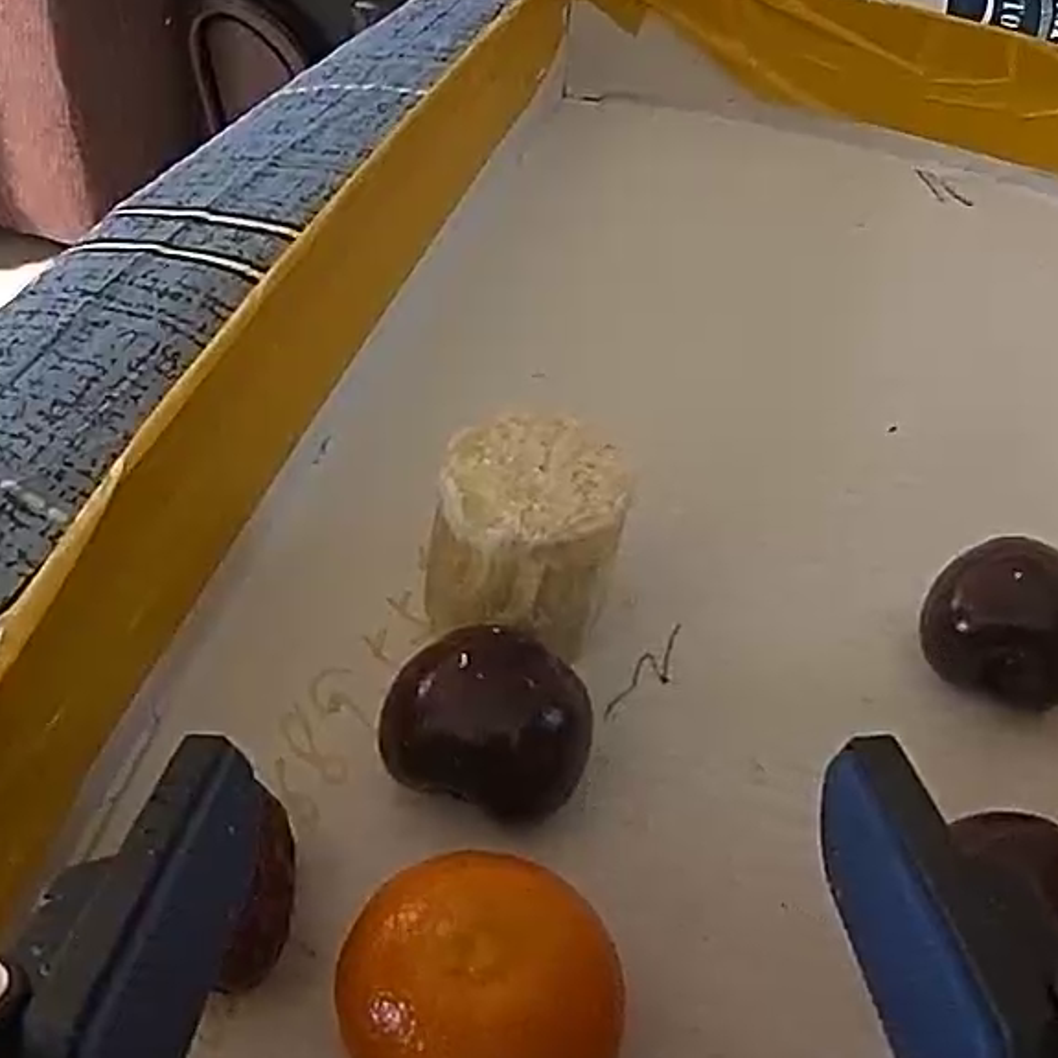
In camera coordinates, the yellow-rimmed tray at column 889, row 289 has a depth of two hundred forty-one millimetres.
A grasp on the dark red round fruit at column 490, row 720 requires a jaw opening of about twenty-eight millimetres.
